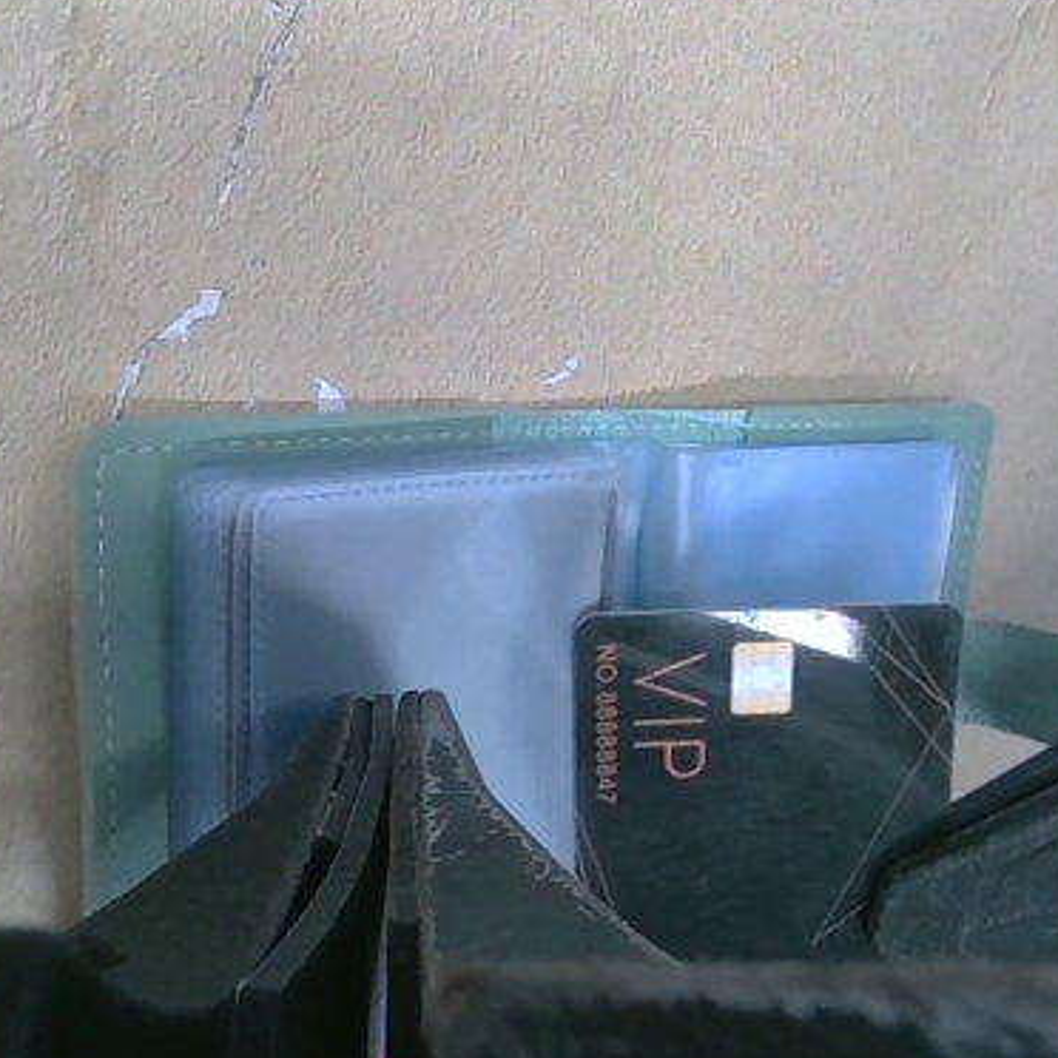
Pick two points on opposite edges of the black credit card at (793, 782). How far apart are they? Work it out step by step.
True size: about 5.2 cm
Opposite edges: (578, 782), (948, 782)
Size in the image = 948 - 578 = 370 px
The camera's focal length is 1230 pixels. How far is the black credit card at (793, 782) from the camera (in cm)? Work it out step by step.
Depth = focal length * true size / size in the image = 1230 * 5.2 / 370 = 17.3 cm
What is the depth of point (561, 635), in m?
0.166
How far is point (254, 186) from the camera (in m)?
0.147
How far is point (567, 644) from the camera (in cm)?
16.7
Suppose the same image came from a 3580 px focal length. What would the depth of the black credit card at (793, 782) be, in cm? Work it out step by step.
Depth = focal length * true size / size in the image = 3580 * 5.2 / 370 = 50.3 cm
